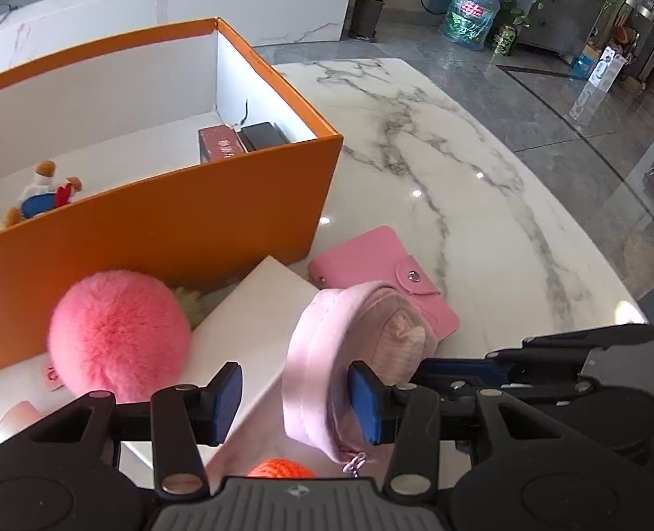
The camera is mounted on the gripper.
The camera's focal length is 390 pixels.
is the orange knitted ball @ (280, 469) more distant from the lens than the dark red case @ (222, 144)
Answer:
No.
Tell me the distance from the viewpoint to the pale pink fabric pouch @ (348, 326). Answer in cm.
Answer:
Around 14.3 cm.
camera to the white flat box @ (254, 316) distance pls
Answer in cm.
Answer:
Around 23.7 cm.
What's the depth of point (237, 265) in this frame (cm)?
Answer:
Around 26.0 cm.
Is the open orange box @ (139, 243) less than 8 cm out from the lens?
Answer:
No.
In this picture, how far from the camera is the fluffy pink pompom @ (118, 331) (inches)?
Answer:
Around 6.6 in.
